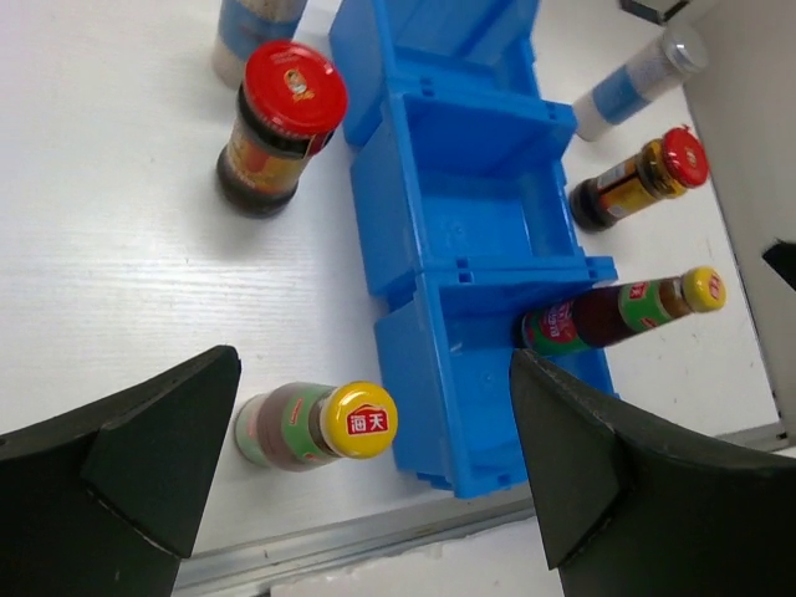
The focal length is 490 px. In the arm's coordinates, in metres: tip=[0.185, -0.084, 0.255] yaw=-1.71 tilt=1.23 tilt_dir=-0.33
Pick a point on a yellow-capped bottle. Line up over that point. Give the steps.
Yellow-capped bottle: pixel (302, 425)
Going straight down, the gripper lands at: (222, 411)
Gap right in the picture ≈ 0.013 m
Gap up in the picture ≈ -0.015 m
Picture right, in the arm's axes = (cos(yaw), sin(yaw)) = (cos(-1.71), sin(-1.71)) = (-0.139, -0.990)
Picture up, in the arm's axes = (-sin(yaw), cos(yaw)) = (0.990, -0.139)
Move = gap right × picture right + gap up × picture up = 0.013 × (-0.139, -0.990) + (-0.015) × (0.990, -0.139) = (-0.017, -0.011) m
Goal = tip + move = (0.185, -0.084) + (-0.017, -0.011) = (0.168, -0.095) m
Distance to move = √((-0.017)² + (-0.011)²) = 0.02025 m
Already lined up (within 0.02 m)? 0.02025 ≥ 0.02, so no
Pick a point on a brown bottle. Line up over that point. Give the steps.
Brown bottle: pixel (603, 316)
Going straight down, the gripper lands at: (222, 411)
Gap right in the picture ≈ 0.275 m
Gap up in the picture ≈ 0.081 m
Picture right, in the arm's axes = (cos(yaw), sin(yaw)) = (cos(-1.71), sin(-1.71)) = (-0.139, -0.990)
Picture up, in the arm's axes = (-sin(yaw), cos(yaw)) = (0.990, -0.139)
Move = gap right × picture right + gap up × picture up = 0.275 × (-0.139, -0.990) + 0.081 × (0.990, -0.139) = (0.042, -0.284) m
Goal = tip + move = (0.185, -0.084) + (0.042, -0.284) = (0.227, -0.368) m
Distance to move = √(0.042² + (-0.284)²) = 0.287 m
Already lined up (within 0.02 m)? 0.287 ≥ 0.02, so no
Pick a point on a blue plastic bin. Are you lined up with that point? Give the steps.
Blue plastic bin: pixel (443, 342)
Going straight down, the gripper lands at: (222, 411)
Gap right in the picture ≈ 0.120 m
Gap up in the picture ≈ 0.044 m
Picture right, in the arm's axes = (cos(yaw), sin(yaw)) = (cos(-1.71), sin(-1.71)) = (-0.139, -0.990)
Picture up, in the arm's axes = (-sin(yaw), cos(yaw)) = (0.990, -0.139)
Move = gap right × picture right + gap up × picture up = 0.120 × (-0.139, -0.990) + 0.044 × (0.990, -0.139) = (0.027, -0.125) m
Goal = tip + move = (0.185, -0.084) + (0.027, -0.125) = (0.212, -0.209) m
Distance to move = √(0.027² + (-0.125)²) = 0.128 m
Lined up (within 0.02 m)? 0.128 ≥ 0.02, so no
